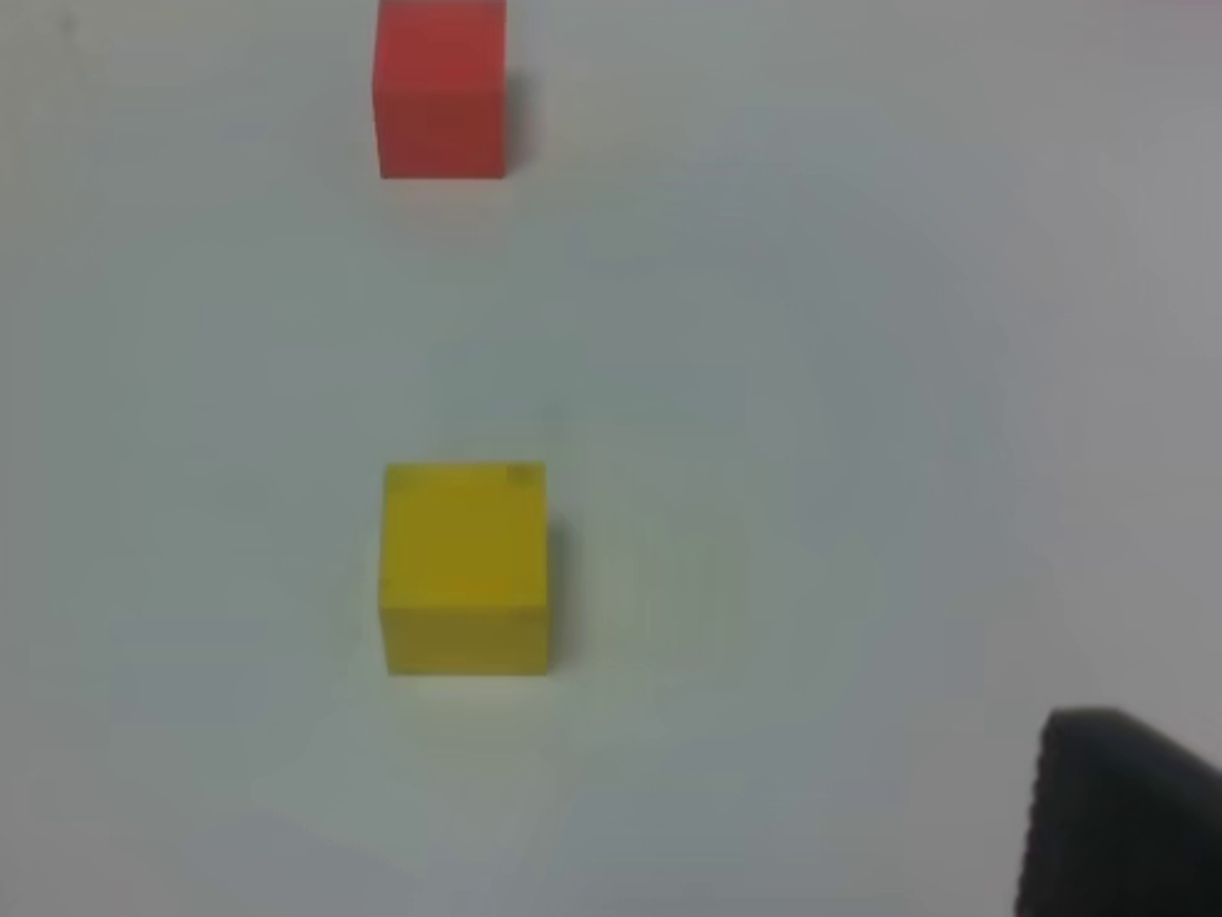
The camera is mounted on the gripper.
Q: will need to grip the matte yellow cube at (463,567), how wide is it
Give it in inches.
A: Something like 1.5 in.
